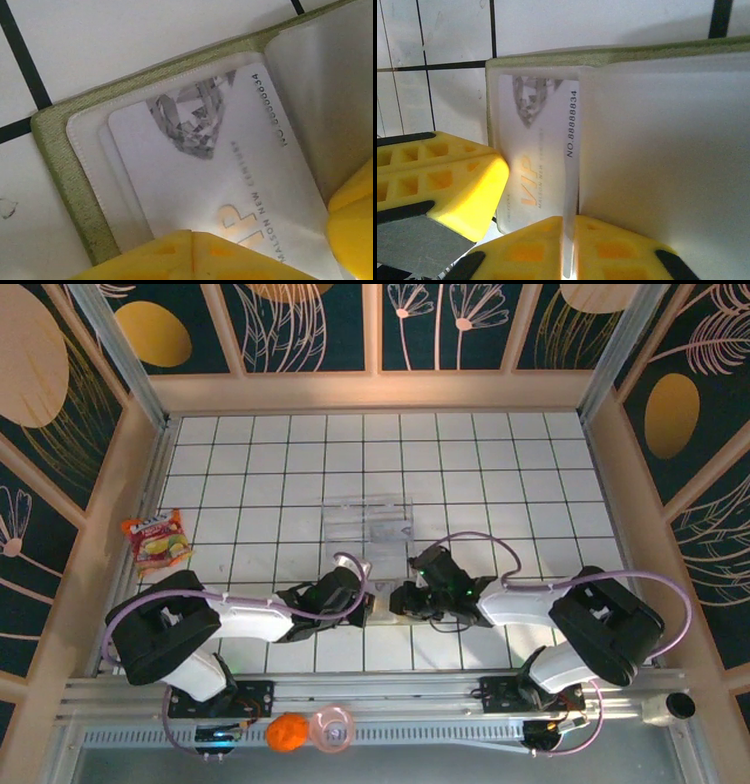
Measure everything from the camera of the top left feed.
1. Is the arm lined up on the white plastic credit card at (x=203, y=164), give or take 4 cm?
Yep
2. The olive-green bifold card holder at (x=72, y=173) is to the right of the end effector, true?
Nope
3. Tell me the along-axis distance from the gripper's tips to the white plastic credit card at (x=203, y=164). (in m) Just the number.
0.016
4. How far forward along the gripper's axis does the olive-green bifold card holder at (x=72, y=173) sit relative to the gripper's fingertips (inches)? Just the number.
0.3
